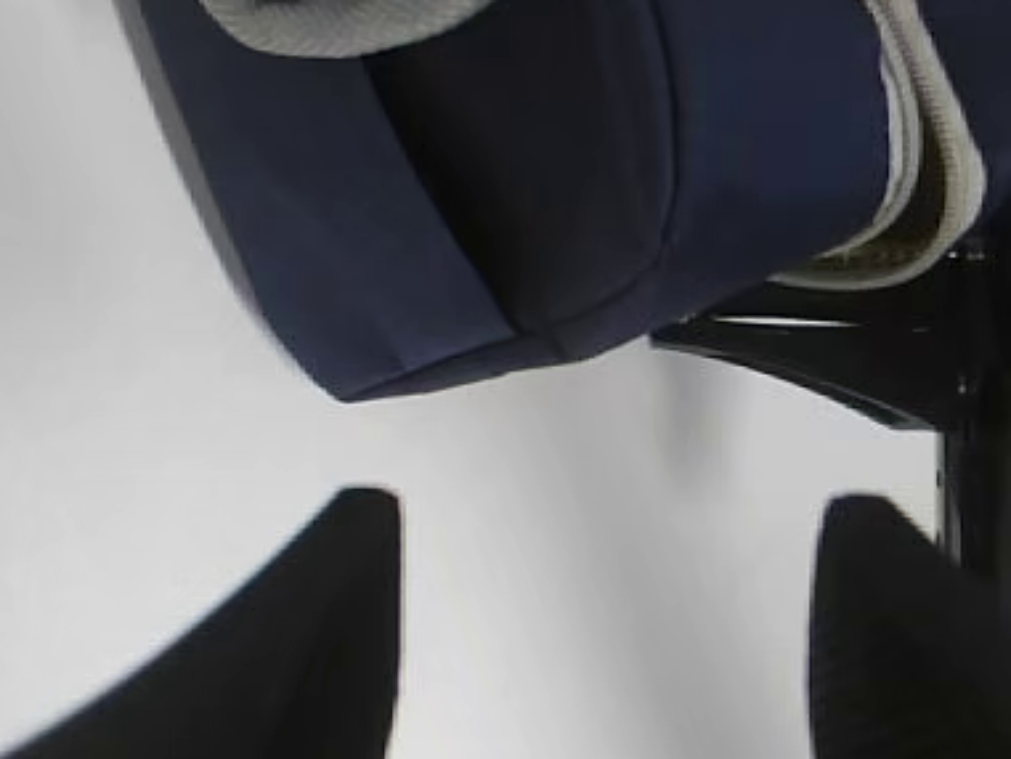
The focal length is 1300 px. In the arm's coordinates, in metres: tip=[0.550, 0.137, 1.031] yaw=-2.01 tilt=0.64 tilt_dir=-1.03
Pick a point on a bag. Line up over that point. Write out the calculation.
Bag: pixel (542, 75)
Going straight down, the gripper lands at: (242, 514)
Offset right in the image ~ 0.021 m
Offset up in the image ~ 0.078 m
Image right, in the arm's axes = (cos(yaw), sin(yaw)) = (cos(-2.01), sin(-2.01)) = (-0.425, -0.905)
Image up, in the arm's axes = (-sin(yaw), cos(yaw)) = (0.905, -0.425)
Move = offset right * image right + offset up * image up = 0.021 * (-0.425, -0.905) + 0.078 * (0.905, -0.425) = (0.062, -0.052) m
Goal = tip + move = (0.550, 0.137) + (0.062, -0.052) = (0.612, 0.085) m
Length of the move = sqrt(0.062**2 + (-0.052)**2) = 0.081 m
Lined up already (within 0.02 m)? 0.081 >= 0.02, so no
